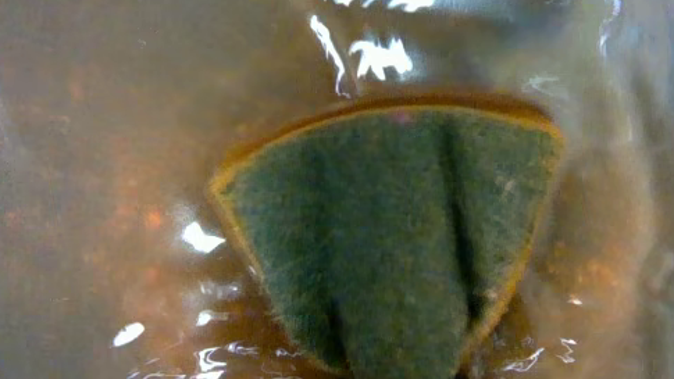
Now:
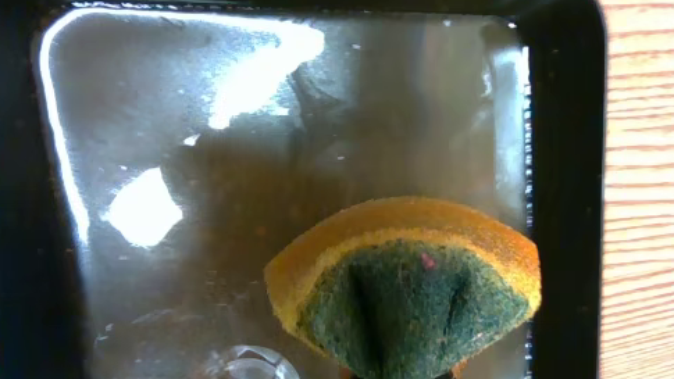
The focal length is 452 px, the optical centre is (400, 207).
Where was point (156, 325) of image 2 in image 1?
out of view
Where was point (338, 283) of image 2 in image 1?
moved
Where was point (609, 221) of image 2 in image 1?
out of view
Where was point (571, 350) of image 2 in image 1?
out of view
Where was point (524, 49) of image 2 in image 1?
out of view
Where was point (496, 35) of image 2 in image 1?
out of view
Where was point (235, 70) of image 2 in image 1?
out of view
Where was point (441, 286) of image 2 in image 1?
moved
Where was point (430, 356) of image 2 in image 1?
moved
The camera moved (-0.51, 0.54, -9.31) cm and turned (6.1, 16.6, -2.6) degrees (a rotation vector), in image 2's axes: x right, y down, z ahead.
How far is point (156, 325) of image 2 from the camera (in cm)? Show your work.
Same point in image 1: out of view, so can't triangulate
Depth ~ 15.8 cm
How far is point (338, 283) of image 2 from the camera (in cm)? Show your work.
Same point in image 1: it moved, so can't triangulate
Depth ~ 7.9 cm
